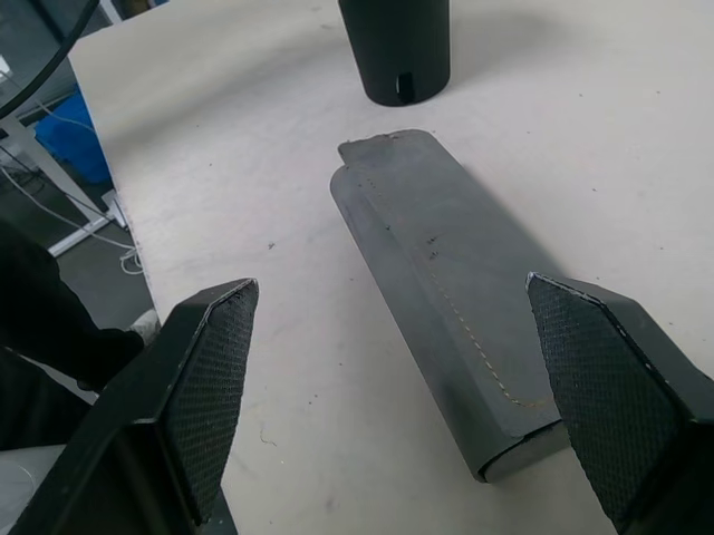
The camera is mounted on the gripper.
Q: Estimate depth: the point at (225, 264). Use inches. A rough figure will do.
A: Estimated at 9 in.
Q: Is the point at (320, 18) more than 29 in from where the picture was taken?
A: no
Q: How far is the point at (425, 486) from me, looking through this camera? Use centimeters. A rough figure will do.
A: Maybe 13 cm.
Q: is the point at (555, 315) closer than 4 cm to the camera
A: no
